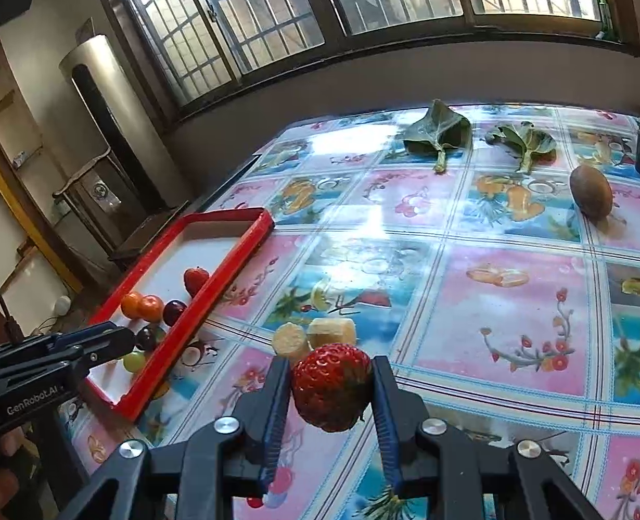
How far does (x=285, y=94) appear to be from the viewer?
1402 mm

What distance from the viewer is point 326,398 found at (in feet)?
0.314

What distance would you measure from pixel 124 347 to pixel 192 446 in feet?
0.580

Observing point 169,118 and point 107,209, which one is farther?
point 169,118

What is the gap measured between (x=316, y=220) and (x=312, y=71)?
3.905 ft

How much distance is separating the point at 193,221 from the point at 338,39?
1.235 m

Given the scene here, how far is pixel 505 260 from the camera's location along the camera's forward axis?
0.773 feet

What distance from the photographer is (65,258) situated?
61.42 inches

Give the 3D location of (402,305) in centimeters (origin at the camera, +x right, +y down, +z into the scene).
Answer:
(6.4, 3.5, 24.3)

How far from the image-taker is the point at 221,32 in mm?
1392

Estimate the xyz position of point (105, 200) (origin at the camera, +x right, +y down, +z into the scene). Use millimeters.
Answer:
(-1189, -354, 1475)

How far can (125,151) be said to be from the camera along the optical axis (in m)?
1.602

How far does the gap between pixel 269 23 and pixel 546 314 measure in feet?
6.024

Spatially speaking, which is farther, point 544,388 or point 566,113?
point 566,113

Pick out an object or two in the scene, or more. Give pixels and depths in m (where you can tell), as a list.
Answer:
- fruit-print tablecloth (503, 276): 0.224 m
- standing water heater (107, 115)

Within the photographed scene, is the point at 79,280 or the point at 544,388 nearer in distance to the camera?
the point at 544,388

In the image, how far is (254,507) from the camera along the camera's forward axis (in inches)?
6.10

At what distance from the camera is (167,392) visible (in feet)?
0.844
